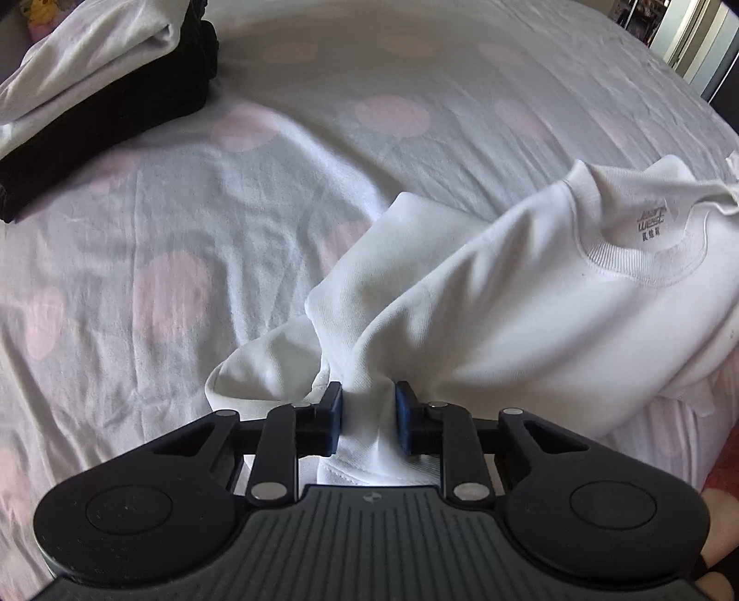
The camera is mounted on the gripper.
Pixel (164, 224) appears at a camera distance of 238 millimeters.
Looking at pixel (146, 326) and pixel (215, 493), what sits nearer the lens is pixel (215, 493).
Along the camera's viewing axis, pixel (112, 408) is 182 millimeters out.
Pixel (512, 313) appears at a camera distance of 150 millimeters.
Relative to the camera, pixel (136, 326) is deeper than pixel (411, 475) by 79 millimeters.
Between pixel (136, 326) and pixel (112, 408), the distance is 63 millimeters.
